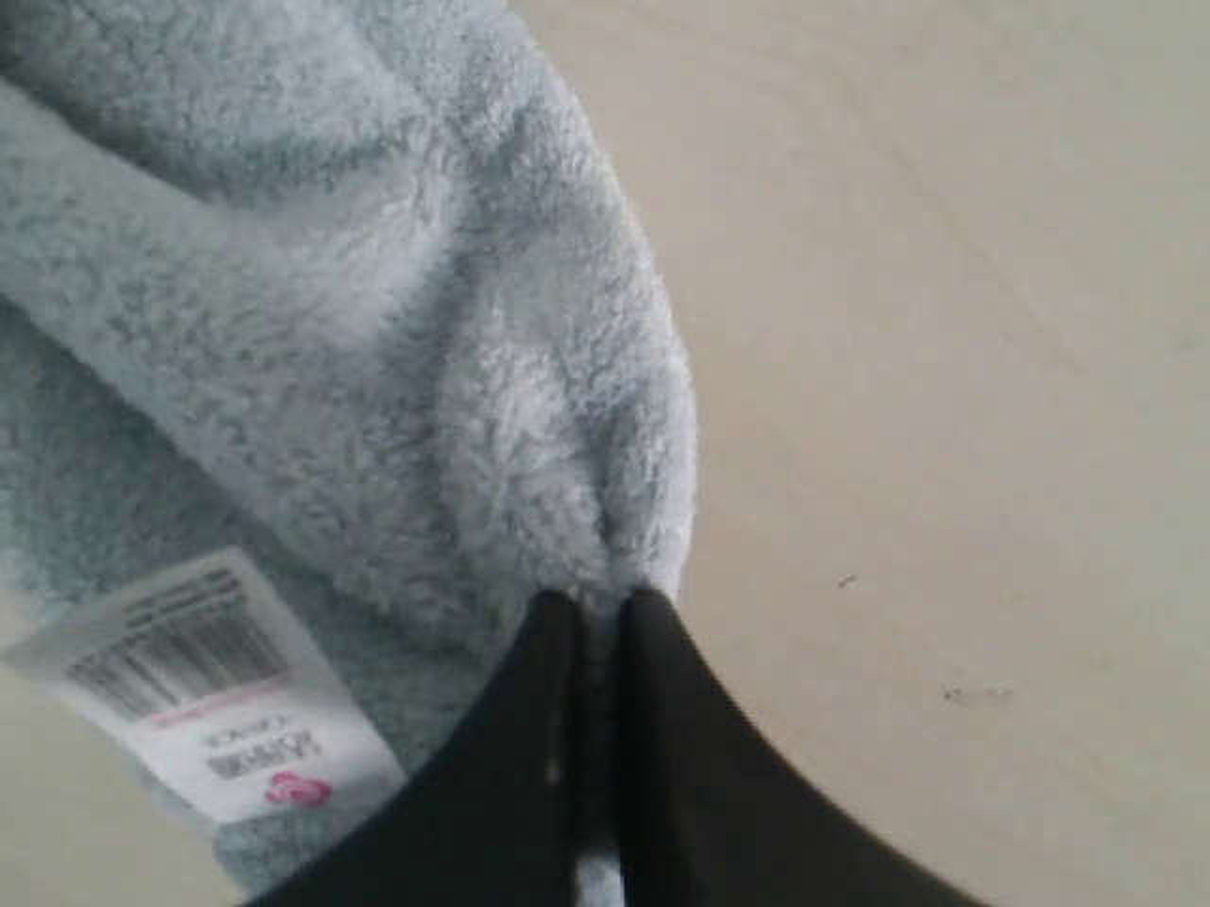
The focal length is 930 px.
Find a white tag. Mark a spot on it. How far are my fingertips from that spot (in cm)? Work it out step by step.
Where the fingertips would meet: at (598, 653), depth ≈ 12.0 cm
White tag: at (208, 690), depth ≈ 12.9 cm
Ahead = object depth - fingertip depth = 12.9 - 12.0 = 0.9 cm
Right of the fingertips ≈ -5.4 cm
Down from the fingertips ≈ 0.7 cm
Distance = √(ahead² + right² + down²) = √(0.9² + (-5.4)² + 0.7²) = 5.5 cm
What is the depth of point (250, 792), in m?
0.134
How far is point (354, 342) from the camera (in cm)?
12.8
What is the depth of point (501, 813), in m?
0.070
